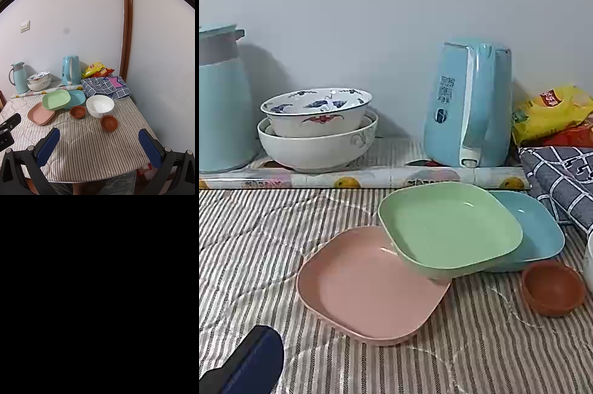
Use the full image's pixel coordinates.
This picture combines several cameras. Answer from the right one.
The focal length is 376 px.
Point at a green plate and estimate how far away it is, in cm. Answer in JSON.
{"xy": [450, 229], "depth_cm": 42.7}
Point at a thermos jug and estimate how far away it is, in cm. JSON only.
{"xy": [218, 100], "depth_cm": 48.5}
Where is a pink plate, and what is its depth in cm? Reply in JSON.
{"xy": [367, 286], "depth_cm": 38.7}
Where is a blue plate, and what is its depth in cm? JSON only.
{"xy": [535, 226], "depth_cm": 48.4}
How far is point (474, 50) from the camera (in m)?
0.48
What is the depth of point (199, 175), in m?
0.51
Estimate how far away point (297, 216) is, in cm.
47.8
